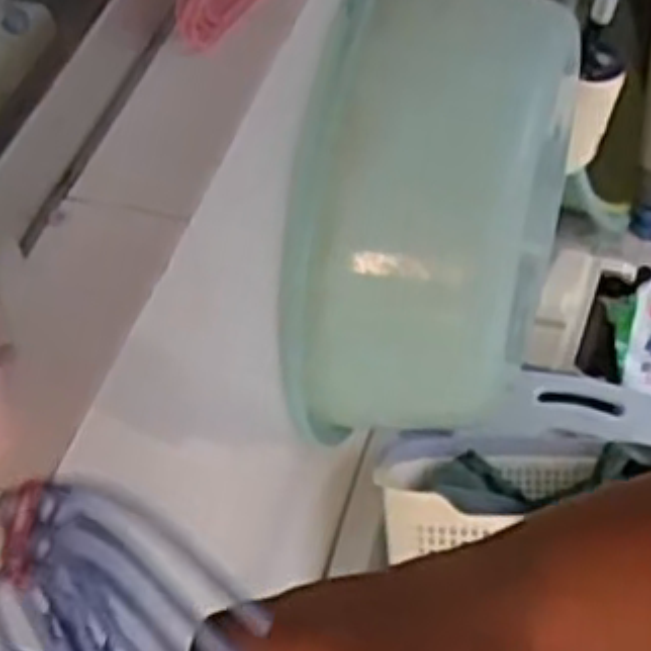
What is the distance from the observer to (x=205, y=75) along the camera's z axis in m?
1.07

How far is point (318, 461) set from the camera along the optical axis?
1.49 metres

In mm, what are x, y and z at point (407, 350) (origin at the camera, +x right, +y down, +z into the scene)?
(85, 25, 1299)

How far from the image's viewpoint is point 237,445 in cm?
147.1

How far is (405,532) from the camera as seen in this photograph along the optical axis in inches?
56.07

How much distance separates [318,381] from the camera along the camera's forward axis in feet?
4.26

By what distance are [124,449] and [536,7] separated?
69.6cm

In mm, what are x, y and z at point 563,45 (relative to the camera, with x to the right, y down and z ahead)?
(284, -336, 1459)

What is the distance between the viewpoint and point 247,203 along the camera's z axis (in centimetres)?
132.8

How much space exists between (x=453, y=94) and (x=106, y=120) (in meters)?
0.47

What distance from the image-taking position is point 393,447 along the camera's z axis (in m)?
1.58

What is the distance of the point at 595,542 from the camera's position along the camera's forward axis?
382 millimetres

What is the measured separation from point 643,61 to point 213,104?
3.359 ft

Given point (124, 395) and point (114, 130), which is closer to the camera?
point (114, 130)

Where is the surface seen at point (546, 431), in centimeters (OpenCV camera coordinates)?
(28.6, 13.6, 161.7)

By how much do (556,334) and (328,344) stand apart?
0.82 meters

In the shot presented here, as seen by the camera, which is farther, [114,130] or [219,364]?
[219,364]

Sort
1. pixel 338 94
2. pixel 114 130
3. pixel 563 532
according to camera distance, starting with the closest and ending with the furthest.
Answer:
pixel 563 532, pixel 114 130, pixel 338 94

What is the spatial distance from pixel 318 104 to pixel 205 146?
25.3cm

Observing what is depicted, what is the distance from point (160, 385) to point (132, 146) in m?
0.44

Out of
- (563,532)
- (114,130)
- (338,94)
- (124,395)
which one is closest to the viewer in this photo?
(563,532)

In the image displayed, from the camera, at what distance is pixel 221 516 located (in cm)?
150.5

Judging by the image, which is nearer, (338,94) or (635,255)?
(338,94)
